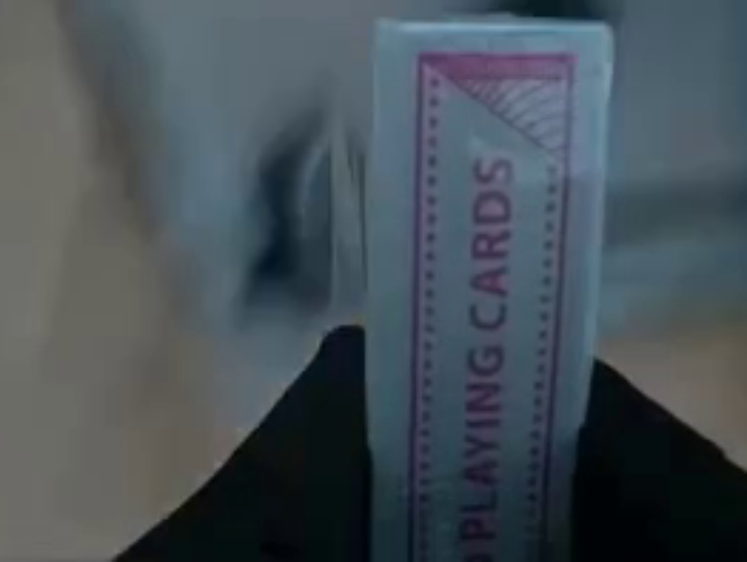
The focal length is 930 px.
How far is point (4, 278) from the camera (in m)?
0.310
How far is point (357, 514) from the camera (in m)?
0.067
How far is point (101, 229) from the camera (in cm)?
32.0
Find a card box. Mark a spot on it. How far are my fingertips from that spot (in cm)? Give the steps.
Where the fingertips would meet: pixel (450, 373), depth ≈ 10.9 cm
Card box: pixel (477, 315), depth ≈ 7.7 cm
Ahead = object depth - fingertip depth = 7.7 - 10.9 = -3.2 cm
Right of the fingertips ≈ -0.1 cm
Down from the fingertips ≈ -1.0 cm
Straight-line distance = √(ahead² + right² + down²) = √((-3.2)² + (-0.1)² + (-1.0)²) = 3.4 cm
